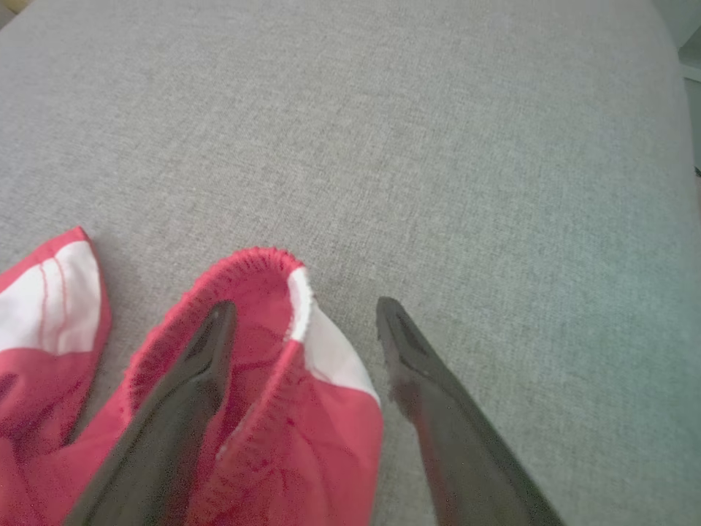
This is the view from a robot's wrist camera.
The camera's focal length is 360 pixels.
Say which is more distant from the camera: the spot at (521, 128) or the spot at (211, 136).
A: the spot at (521, 128)
B: the spot at (211, 136)
-> A
Tell me the distance from the viewpoint to the spot at (420, 279).
A: 8 cm
B: 16 cm
-> B
Please tell me the depth of the spot at (563, 502) as seen from the camera.
A: 6 cm
B: 28 cm
C: 3 cm
D: 13 cm
-> D
how far away is the spot at (334, 252) from the camera in this shot
A: 2 cm
B: 3 cm
C: 7 cm
D: 16 cm
-> D
What's the depth to the spot at (96, 177)?
A: 17 cm
B: 58 cm
C: 38 cm
D: 25 cm
-> A
